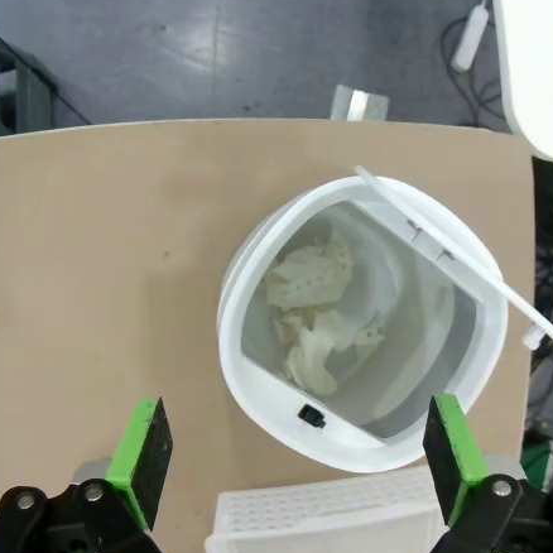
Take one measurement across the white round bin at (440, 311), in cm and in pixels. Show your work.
Actual span ~ 12.6 cm
Opposite edges: (258, 423), (460, 220)
Apparent span = sqrt((460 - 258)**2 + (423 - 220)**2) = 286 px
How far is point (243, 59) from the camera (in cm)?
115.1
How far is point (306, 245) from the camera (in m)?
0.303
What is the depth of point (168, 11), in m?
1.096
